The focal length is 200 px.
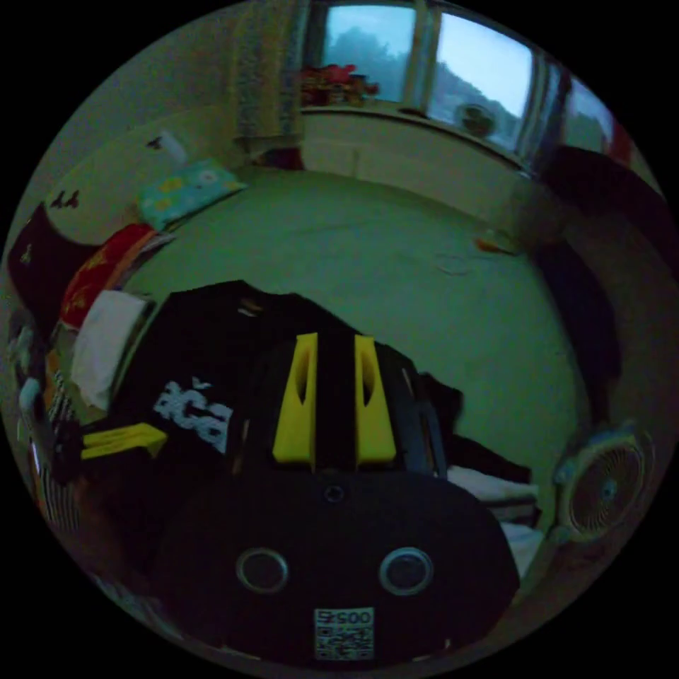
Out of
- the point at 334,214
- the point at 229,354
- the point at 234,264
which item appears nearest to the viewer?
the point at 229,354

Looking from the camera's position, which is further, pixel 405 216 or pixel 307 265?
pixel 405 216

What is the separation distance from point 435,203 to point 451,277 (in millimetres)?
1126

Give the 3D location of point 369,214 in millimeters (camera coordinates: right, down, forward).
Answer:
(166, -797, 1052)

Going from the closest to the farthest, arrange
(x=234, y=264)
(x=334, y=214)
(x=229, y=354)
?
(x=229, y=354) < (x=234, y=264) < (x=334, y=214)

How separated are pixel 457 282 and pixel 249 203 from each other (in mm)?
1399

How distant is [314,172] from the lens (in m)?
1.558

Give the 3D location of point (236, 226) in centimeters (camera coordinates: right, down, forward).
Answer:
(-59.6, -67.2, 91.2)

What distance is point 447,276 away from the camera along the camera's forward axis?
0.797m

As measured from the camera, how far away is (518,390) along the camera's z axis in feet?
1.736

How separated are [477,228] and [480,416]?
1.506 metres

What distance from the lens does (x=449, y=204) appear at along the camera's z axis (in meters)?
1.389

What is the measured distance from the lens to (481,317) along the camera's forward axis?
0.687 metres

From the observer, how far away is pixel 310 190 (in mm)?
1229

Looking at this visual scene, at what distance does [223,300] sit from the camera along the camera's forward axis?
602 millimetres

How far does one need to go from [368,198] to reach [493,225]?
1.210m

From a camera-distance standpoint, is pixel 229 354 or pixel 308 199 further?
pixel 308 199

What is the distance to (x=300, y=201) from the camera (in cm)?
110.5

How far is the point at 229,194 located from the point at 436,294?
5.587 feet

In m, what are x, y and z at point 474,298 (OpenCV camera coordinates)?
(0.574, -0.209, 0.742)

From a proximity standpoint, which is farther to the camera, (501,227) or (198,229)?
(501,227)

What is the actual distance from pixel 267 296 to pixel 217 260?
0.406 metres

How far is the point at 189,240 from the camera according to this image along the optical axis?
0.850 m
